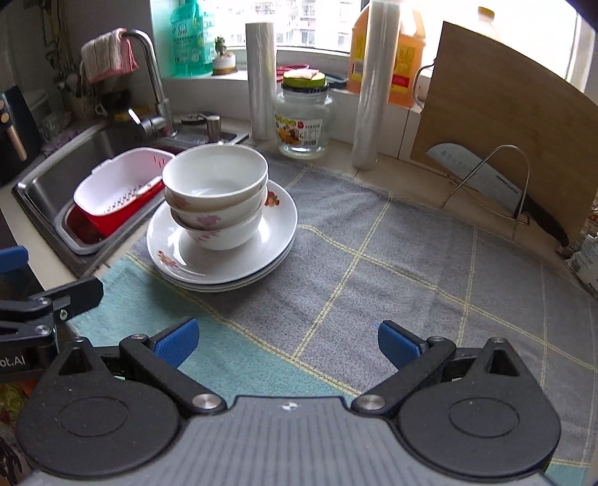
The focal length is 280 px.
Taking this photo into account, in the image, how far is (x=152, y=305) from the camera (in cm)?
28.6

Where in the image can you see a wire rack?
(497,180)

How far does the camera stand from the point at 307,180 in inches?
17.01

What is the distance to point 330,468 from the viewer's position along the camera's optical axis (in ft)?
0.114

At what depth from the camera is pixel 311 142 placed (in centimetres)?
45.9

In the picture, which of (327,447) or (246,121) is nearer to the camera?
(327,447)

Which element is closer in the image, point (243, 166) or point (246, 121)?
point (243, 166)

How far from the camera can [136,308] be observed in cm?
28.3

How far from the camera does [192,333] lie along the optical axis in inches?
4.76

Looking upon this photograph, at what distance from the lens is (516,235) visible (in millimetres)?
366

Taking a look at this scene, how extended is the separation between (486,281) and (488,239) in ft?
0.301

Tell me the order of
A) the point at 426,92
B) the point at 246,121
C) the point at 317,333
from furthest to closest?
the point at 246,121, the point at 426,92, the point at 317,333

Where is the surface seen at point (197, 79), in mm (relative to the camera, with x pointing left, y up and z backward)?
(232, 444, -572)

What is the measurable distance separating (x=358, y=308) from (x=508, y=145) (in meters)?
0.319

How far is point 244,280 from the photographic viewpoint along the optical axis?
0.273 metres

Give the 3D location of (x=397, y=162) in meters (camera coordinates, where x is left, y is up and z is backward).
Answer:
(-0.208, 0.181, -0.489)

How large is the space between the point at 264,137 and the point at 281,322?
397 mm

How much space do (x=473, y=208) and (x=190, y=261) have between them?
453 millimetres
